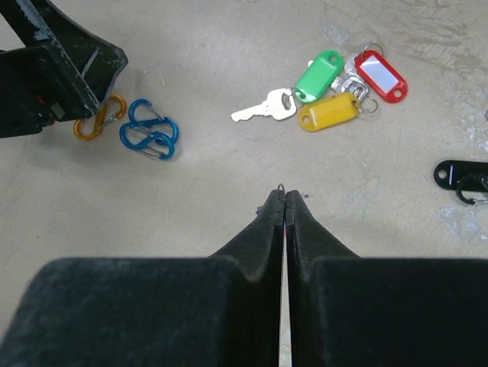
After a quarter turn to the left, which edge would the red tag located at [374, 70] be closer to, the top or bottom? top
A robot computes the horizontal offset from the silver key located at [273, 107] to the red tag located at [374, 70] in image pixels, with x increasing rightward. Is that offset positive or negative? positive
